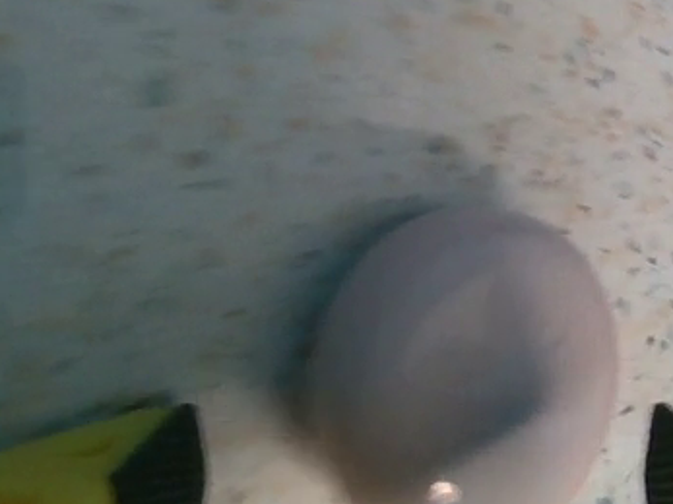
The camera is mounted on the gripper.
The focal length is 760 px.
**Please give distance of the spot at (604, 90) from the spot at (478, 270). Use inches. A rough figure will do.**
The real-world distance between the spot at (604, 90) and the spot at (478, 270) is approximately 2in.

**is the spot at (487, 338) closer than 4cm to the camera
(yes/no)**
no

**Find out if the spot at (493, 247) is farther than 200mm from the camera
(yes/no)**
no

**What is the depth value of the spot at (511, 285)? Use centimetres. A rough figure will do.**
From the lens, the spot at (511, 285) is about 10cm away.

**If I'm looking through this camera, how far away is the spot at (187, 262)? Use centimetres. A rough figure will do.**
From the viewpoint of this photo, the spot at (187, 262) is 10cm away.

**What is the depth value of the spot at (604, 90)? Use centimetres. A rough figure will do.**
Along the camera's viewing axis, the spot at (604, 90) is 13cm out.

